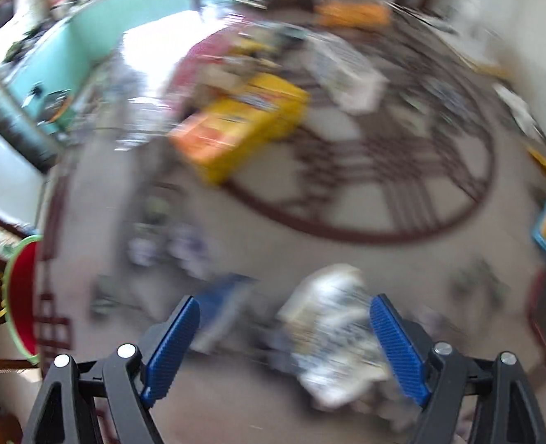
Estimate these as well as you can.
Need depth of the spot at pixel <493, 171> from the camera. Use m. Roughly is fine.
0.23 meters.
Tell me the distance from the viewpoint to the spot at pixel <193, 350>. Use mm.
183 millimeters.
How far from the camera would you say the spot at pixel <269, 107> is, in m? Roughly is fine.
0.22 meters.
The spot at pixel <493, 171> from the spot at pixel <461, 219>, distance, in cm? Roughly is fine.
11 centimeters.
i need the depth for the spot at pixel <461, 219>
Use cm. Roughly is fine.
21 centimeters.
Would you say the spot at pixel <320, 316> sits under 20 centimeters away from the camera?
Yes.
